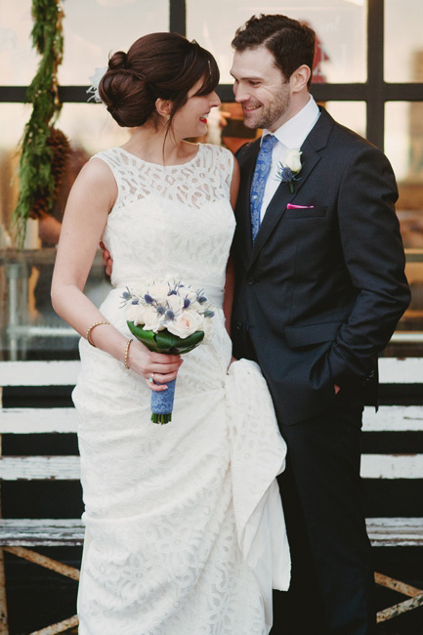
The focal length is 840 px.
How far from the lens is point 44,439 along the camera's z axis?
4362 mm

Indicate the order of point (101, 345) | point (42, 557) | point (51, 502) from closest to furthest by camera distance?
point (101, 345) → point (42, 557) → point (51, 502)

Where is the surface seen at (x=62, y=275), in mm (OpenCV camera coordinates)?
(-516, -143, 2887)

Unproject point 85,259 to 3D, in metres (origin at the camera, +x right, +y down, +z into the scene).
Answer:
(-0.44, -0.20, 2.91)

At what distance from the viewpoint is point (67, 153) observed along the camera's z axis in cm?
422

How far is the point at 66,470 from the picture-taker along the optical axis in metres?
3.81

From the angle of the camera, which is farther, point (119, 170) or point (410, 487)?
point (410, 487)

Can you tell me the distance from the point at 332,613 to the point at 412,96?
2578 mm

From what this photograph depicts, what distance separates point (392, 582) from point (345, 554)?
2.56 ft

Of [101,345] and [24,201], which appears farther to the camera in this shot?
[24,201]

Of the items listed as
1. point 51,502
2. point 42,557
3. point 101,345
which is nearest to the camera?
point 101,345

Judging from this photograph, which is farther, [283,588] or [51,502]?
[51,502]

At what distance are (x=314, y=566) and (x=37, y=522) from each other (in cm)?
128

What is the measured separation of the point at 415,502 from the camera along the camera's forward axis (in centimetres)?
435

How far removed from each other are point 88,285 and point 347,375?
6.23 ft

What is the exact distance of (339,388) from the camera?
2895 mm

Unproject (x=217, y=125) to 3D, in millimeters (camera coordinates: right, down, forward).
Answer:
(30, -991, 4333)

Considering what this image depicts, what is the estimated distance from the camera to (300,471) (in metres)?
2.91

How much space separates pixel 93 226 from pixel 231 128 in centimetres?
168

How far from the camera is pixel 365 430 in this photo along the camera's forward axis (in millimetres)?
3798

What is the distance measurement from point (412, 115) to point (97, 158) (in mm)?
2036

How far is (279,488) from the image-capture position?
121 inches

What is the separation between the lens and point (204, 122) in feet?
10.0
